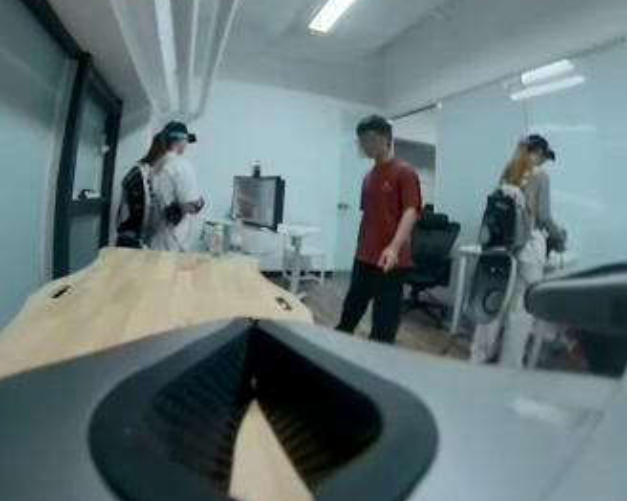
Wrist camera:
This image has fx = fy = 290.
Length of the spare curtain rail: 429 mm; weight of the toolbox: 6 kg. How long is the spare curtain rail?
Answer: The spare curtain rail is 429 mm long.
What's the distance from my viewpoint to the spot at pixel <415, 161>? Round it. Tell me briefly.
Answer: Looks like 4.0 m.
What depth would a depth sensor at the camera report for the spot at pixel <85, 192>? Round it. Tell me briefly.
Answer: 1.5 m, roughly.
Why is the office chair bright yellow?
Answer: The office chair is actually black, not bright yellow.
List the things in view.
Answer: People, wooden surface, monitor, desks, office chair, backpacks, caps, ceiling light
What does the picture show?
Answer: Three people stand in a white-walled room with desks and a monitor, seen past a grey and black device and a wooden surface in the foreground.
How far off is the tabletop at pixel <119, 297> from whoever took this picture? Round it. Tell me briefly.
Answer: Close to 0.7 m.
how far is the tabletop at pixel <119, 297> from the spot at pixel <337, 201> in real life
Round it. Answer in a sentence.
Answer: I get 3.5 m.
